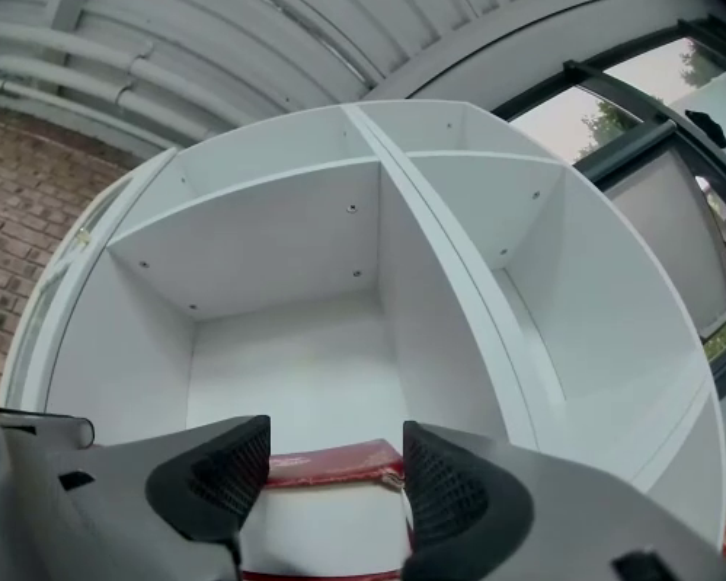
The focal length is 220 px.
closer one? point (416,476) / point (294,294) Answer: Point (416,476) is in front.
From this vantage point, how far off is point (348,125)? (in cm) Answer: Roughly 37.7 centimeters from the viewpoint.
Compared with point (220,157), is point (249,229) closer to the camera? Return a boolean. Answer: true
